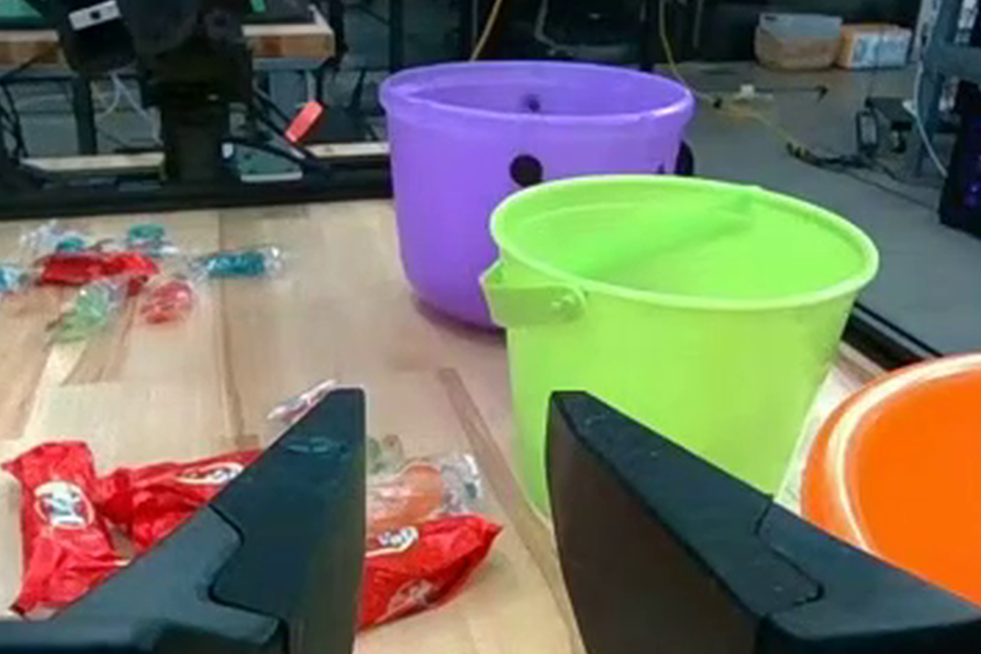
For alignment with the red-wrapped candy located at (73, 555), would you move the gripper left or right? Left.
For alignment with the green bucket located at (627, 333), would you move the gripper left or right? Right.
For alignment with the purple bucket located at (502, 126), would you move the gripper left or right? Right.
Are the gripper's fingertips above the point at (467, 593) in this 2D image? Yes.
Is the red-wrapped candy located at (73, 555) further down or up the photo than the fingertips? Down.
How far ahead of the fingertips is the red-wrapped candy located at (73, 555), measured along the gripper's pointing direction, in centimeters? 17.8 cm.
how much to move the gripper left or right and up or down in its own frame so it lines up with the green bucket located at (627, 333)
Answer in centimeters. Right: 7.0 cm / down: 6.7 cm.
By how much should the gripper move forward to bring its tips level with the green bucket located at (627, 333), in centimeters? 18.8 cm.
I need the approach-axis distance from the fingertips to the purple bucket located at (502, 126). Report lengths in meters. 0.354 m.
